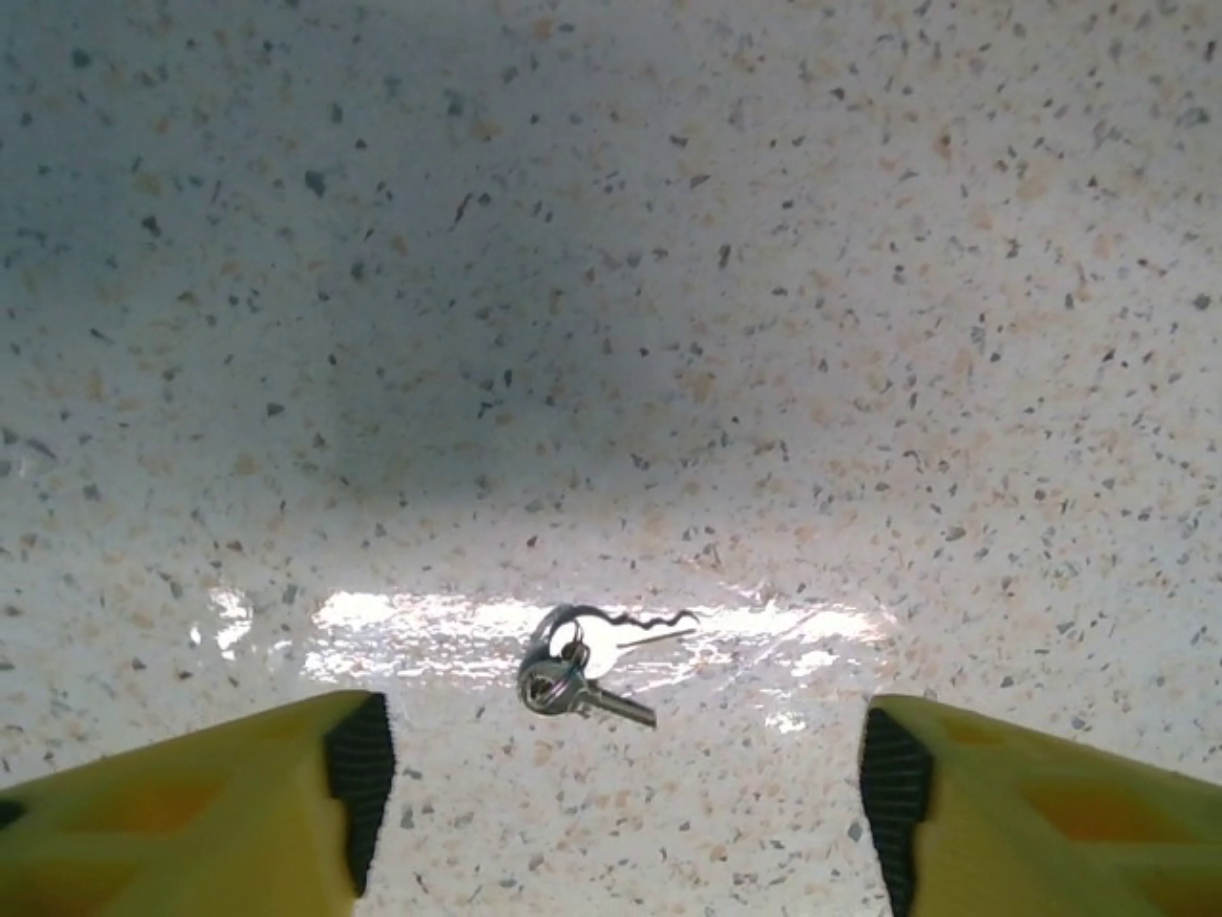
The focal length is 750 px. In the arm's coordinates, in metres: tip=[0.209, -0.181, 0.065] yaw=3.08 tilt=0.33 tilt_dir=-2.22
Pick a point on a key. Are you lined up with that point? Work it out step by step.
Key: at (583, 660)
Where the gripper would land: (570, 577)
Error right in the picture ~ 0.002 m
Error up in the picture ~ -0.018 m
Picture right, in the arm's axes = (cos(yaw), sin(yaw)) = (cos(3.08), sin(3.08)) = (-0.998, 0.062)
Picture up, in the arm's axes = (-sin(yaw), cos(yaw)) = (-0.062, -0.998)
Move = error right * picture right + error up * picture up = 0.002 * (-0.998, 0.062) + (-0.018) * (-0.062, -0.998) = (-0.001, 0.018) m
Target = tip + move = (0.209, -0.181) + (-0.001, 0.018) = (0.208, -0.163) m
Distance to move = sqrt((-0.001)**2 + 0.018**2) = 0.018 m
Lined up (within 0.02 m)? 0.018 < 0.02, so yes
